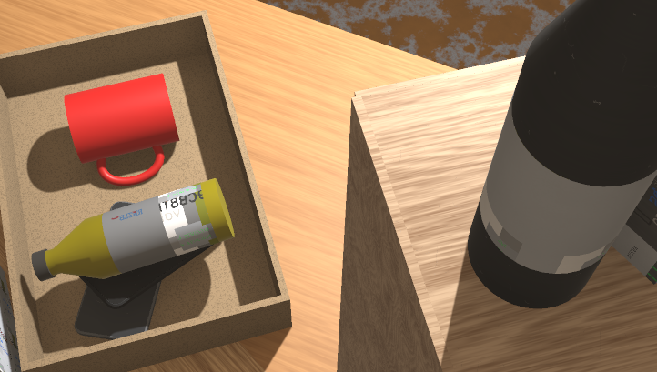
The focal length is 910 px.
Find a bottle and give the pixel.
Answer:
[140,234]

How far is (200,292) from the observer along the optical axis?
38.33 inches

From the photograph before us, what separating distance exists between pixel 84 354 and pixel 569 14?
2.240ft

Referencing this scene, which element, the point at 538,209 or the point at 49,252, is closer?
the point at 538,209

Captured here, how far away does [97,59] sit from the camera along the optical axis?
108.1 cm

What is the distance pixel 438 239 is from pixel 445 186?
2.9cm

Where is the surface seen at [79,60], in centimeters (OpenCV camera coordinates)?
(-29.3, -14.8, 107.3)

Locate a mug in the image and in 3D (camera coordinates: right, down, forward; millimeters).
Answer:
(122, 124), at (-225, -67, 995)

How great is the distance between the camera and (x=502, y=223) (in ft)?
1.227

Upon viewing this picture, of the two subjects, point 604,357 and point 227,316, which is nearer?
point 604,357

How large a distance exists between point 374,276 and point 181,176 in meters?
0.551

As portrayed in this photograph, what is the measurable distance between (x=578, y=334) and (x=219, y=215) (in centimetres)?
52.7

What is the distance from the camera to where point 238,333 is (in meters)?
0.931

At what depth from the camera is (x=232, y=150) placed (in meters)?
1.061

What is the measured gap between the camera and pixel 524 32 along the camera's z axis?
88.01 inches

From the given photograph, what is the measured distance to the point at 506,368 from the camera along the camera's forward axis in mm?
405

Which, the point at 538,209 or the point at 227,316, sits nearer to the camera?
the point at 538,209

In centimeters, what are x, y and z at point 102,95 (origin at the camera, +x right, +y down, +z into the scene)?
(-24.8, -10.0, 100.1)

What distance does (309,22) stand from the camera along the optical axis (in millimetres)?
1160
